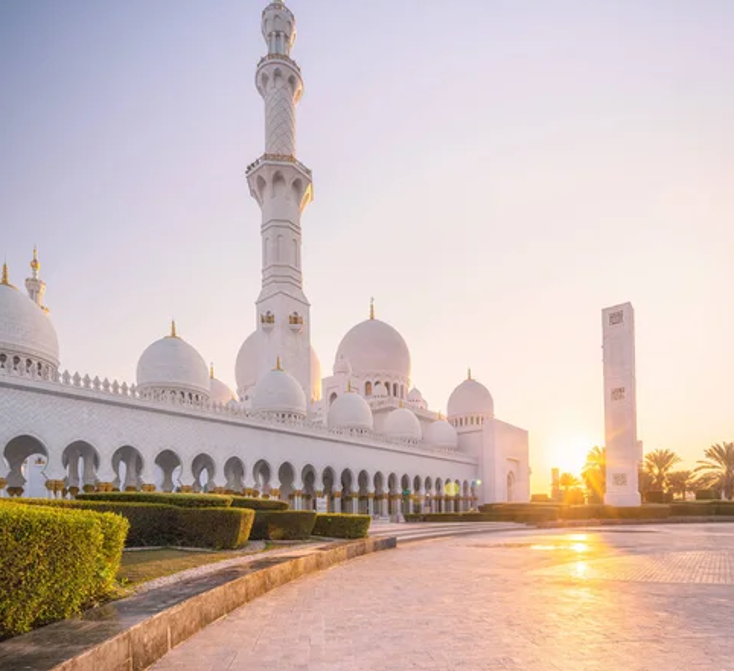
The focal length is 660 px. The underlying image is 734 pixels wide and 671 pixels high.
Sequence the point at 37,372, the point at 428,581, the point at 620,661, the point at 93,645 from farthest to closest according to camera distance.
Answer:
1. the point at 37,372
2. the point at 428,581
3. the point at 620,661
4. the point at 93,645

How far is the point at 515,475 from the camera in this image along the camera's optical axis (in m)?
58.6

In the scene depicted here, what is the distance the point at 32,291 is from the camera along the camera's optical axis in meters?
39.4

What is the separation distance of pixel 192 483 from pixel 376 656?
2500cm

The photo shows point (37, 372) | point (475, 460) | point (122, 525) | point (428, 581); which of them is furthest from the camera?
point (475, 460)

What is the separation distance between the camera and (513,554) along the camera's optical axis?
46.4 feet

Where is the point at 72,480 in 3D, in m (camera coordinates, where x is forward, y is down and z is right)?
(29.49, 6.41, -13.03)

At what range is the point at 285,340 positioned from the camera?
42.4m

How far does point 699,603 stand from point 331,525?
10936mm

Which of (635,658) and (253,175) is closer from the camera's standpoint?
(635,658)

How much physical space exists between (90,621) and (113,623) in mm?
187

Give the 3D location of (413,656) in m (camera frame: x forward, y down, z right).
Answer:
(5.23, 2.53, 0.37)

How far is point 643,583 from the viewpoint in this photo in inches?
366

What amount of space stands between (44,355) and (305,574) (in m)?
19.0

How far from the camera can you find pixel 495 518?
33435mm

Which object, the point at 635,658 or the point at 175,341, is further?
the point at 175,341

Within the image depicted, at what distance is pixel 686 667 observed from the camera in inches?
189

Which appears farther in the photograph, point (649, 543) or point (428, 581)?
point (649, 543)

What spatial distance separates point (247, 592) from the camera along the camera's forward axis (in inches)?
318

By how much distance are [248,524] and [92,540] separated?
836 cm

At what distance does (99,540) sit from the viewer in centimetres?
570

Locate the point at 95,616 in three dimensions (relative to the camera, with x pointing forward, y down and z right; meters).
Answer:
(4.98, 2.11, -2.03)

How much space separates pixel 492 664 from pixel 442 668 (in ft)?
1.31
